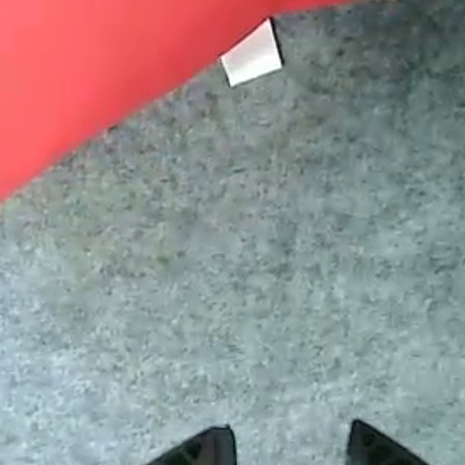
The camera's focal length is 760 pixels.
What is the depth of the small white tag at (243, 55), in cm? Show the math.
Physical size ≈ 1.4 cm
Endpoints: (222, 63), (276, 44)
Apparent size = √((276 - 222)² + (63 - 44)²) = 57 px
Depth = focal length × physical size / apparent size = 760 × 1.4 / 57 = 18.7 cm
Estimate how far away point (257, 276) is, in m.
0.21
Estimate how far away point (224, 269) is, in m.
0.21
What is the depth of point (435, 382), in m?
0.22
